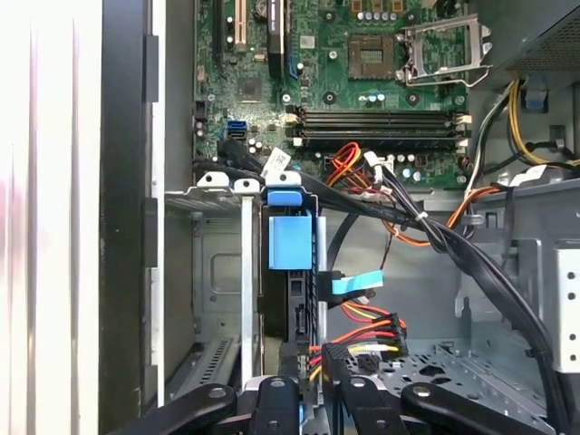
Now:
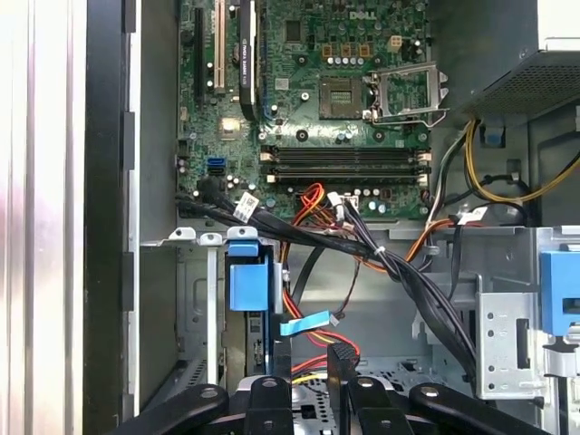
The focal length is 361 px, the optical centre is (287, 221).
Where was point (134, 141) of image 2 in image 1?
[159, 69]
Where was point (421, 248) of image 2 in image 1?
[461, 219]
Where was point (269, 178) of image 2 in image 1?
[296, 140]
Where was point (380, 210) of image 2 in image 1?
[414, 178]
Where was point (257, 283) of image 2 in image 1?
[300, 237]
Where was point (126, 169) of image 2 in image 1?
[149, 100]
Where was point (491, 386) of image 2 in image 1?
[573, 358]
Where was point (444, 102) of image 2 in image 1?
[487, 59]
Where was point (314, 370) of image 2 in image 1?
[361, 340]
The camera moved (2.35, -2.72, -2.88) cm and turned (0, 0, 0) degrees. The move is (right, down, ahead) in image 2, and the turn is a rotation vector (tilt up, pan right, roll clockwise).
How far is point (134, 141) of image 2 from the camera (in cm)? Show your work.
Match in image 1: (159, 69)
Lens distortion: small
With the camera's turn undone = (159, 69) rotated by (0, 0, 0) degrees = (159, 69)
Shift in y = 69 - 141 = -72 px
Pixels from centre = 69 - 221 = -152 px
Depth = (focal length · move down - pixels from centre · move ahead) / shift = (361 · (-2.72) - (-152) · (-2.88)) / (-72) = (-981.92 - 437.76) / (-72) = -1419.68 / (-72) = 19.7 cm
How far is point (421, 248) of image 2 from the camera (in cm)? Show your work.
Match in image 1: (461, 219)
Lens distortion: small
With the camera's turn undone = (461, 219) rotated by (0, 0, 0) degrees = (461, 219)
Shift in x = 461 - 421 = 40 px
Pixels from centre = 461 - 287 = 174 px
Depth = (focal length · move right - pixels from centre · move ahead) / shift = (361 · 2.35 - 174 · (-2.88)) / 40 = (848.35 - (-501.12)) / 40 = 1349.47 / 40 = 33.7 cm
